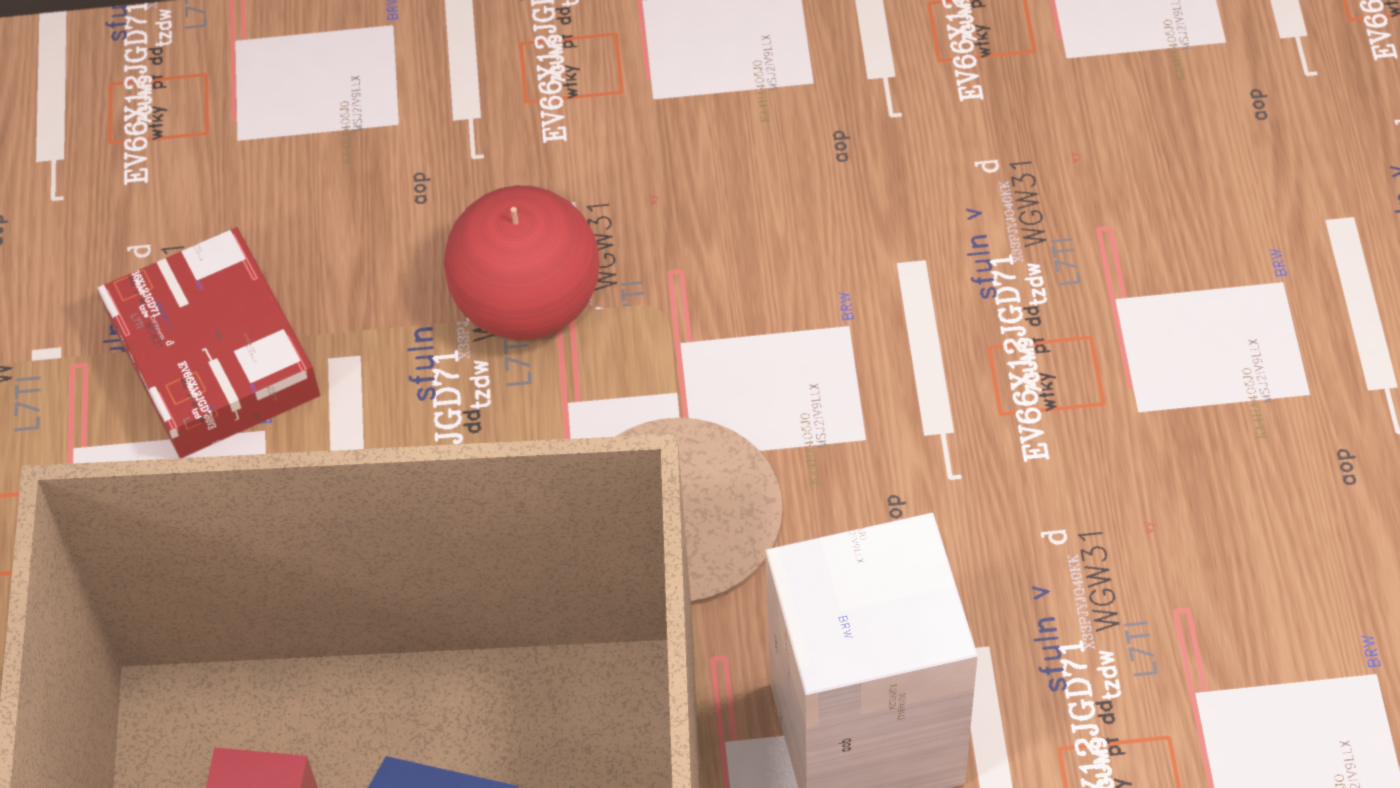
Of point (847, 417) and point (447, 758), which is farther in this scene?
point (847, 417)

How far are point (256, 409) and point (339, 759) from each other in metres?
0.179

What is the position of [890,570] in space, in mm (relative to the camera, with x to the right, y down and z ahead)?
(76, 71, 1206)

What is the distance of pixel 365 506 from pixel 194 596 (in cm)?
10.8

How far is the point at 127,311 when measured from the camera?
4.594 feet

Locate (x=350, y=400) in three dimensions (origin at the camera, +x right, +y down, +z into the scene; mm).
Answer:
(-163, 3, 1403)

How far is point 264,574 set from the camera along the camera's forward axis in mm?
1264

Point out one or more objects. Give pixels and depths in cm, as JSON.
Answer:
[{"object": "box", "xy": [209, 342], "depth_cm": 139.0}]

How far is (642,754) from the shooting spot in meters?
1.301

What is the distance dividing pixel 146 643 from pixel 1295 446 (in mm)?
524

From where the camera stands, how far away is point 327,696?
1.321m

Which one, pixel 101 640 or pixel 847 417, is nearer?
pixel 101 640

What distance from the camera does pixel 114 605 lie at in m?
1.282

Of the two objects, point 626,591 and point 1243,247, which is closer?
point 626,591

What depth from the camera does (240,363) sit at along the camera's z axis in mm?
1383

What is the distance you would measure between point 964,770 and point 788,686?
9.4cm

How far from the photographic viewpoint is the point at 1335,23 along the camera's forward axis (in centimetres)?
149.8

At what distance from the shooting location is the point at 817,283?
1.429 m
